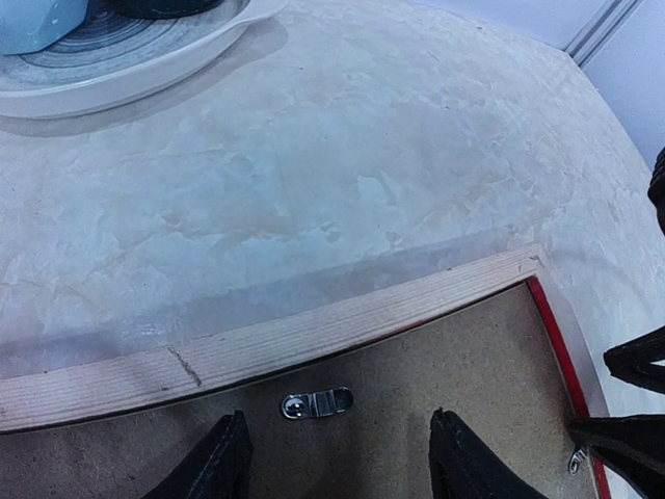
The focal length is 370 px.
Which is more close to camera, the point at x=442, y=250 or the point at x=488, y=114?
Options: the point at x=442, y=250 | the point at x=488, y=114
the point at x=442, y=250
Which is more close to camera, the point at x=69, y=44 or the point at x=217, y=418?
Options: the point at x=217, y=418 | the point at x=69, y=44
the point at x=217, y=418
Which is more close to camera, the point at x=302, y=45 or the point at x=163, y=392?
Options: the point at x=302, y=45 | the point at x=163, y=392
the point at x=163, y=392
